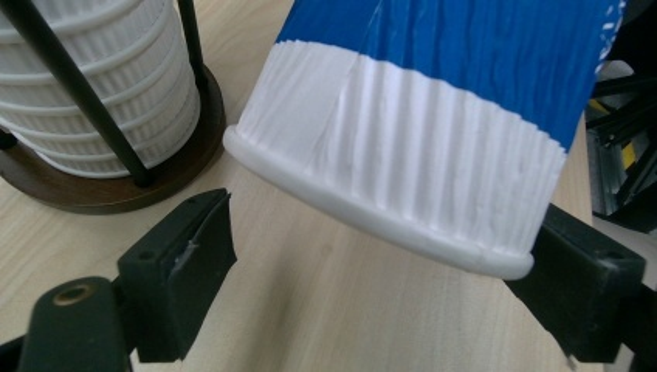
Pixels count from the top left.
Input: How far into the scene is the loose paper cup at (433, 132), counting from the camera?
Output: It's roughly 5.8 cm from the lens.
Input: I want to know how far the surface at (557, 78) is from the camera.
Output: 5.9 cm from the camera.
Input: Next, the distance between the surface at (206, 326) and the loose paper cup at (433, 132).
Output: Best guess: 13.1 cm.
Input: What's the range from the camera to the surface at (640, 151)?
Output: Close to 116.1 cm.
